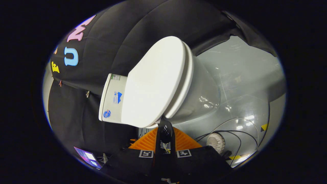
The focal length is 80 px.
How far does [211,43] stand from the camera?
0.402 m

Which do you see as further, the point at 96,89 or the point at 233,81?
the point at 96,89

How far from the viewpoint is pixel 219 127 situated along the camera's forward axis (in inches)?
11.39

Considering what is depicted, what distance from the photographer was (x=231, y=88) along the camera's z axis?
29.2 centimetres

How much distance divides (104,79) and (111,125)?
2.500ft

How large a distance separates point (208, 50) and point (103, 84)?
1.271m

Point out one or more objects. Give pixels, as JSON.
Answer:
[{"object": "seat", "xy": [184, 84]}]

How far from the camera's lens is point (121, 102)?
17.89 inches

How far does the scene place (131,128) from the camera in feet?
4.083

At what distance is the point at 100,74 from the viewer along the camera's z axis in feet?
2.305

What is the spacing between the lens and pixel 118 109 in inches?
17.22

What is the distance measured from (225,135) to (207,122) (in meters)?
0.129

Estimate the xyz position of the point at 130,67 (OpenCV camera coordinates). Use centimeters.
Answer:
(-33.2, -29.9, 69.1)

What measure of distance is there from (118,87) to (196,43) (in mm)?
644

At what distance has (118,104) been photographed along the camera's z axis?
0.445m

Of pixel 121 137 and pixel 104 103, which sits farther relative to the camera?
pixel 121 137

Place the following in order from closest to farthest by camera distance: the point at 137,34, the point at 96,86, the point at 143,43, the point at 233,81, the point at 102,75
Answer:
the point at 233,81 < the point at 137,34 < the point at 143,43 < the point at 102,75 < the point at 96,86

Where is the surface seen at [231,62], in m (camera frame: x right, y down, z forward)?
(0.337, -0.193, 0.290)
